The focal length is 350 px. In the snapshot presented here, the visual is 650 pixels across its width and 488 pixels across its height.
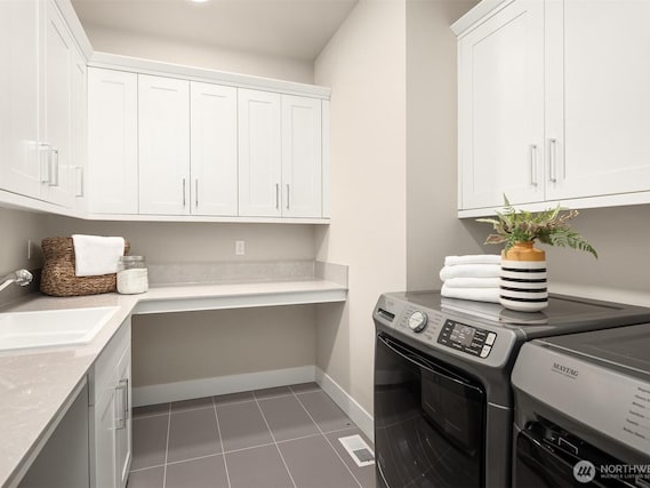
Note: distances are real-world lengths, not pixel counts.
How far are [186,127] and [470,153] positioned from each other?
1848 millimetres

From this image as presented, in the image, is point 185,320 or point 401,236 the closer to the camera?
point 401,236

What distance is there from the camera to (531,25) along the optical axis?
4.89 ft

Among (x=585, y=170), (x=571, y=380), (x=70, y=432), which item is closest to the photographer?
(x=571, y=380)

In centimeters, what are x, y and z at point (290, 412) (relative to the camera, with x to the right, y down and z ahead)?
(-25, 119, 248)

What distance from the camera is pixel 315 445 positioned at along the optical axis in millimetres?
2087

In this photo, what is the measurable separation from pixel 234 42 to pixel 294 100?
0.65 m

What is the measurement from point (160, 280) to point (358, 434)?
175 cm

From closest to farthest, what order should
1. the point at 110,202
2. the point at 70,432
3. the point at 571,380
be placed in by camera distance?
1. the point at 571,380
2. the point at 70,432
3. the point at 110,202

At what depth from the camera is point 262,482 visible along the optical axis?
5.75 feet

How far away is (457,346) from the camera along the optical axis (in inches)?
41.6

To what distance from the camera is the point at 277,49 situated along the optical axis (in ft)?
9.21

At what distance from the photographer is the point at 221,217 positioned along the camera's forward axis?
2.50 m

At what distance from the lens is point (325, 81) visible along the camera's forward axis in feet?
9.25

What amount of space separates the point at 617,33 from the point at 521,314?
1.00 meters

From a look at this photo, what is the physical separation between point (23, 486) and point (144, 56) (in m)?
2.65

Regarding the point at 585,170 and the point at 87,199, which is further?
the point at 87,199

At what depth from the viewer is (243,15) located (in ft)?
7.75

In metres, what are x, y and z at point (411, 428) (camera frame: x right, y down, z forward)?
(0.31, 0.65, 1.25)

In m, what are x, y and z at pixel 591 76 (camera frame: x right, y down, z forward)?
(0.95, -0.60, 1.29)

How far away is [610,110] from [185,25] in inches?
101

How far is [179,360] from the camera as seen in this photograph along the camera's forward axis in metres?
2.66
